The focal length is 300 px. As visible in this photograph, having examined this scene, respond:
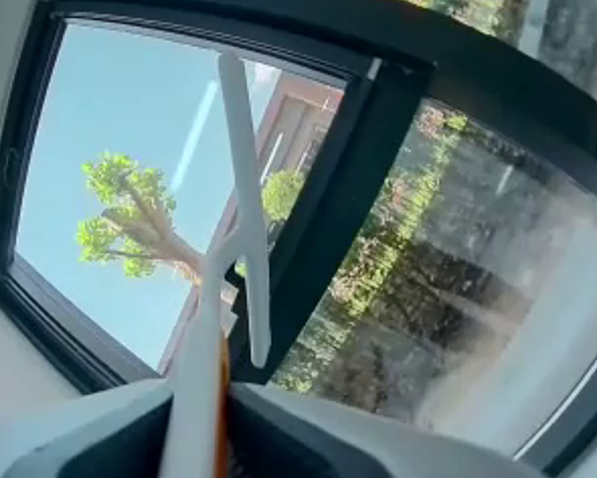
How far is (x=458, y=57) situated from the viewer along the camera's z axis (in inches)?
13.79

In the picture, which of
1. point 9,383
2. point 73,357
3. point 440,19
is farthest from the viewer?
point 73,357

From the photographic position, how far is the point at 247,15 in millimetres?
394

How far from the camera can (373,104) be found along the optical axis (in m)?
0.41

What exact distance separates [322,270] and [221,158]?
10.07 inches

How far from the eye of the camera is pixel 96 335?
2.075 ft

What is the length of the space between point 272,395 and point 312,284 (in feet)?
1.23

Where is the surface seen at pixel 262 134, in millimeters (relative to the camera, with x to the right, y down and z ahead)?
(-55, -172, 494)

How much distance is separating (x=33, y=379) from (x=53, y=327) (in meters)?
0.15

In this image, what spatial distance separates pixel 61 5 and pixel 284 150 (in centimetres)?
62.3

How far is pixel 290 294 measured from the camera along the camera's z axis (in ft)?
1.55

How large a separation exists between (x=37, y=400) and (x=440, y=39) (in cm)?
94.7

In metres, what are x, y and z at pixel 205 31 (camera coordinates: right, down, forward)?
(-0.133, -0.338, 0.424)

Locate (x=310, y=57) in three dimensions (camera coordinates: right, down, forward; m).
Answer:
(0.028, -0.253, 0.406)

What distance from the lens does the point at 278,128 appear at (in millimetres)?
488

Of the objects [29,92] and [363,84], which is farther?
[29,92]

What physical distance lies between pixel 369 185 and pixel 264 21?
28.1 centimetres

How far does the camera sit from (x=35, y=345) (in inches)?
22.03

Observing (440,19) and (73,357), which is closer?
(440,19)

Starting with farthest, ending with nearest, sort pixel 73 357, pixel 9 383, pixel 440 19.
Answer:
pixel 73 357, pixel 9 383, pixel 440 19

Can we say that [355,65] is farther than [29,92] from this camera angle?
No

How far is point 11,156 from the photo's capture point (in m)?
0.53

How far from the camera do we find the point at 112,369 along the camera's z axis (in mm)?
591
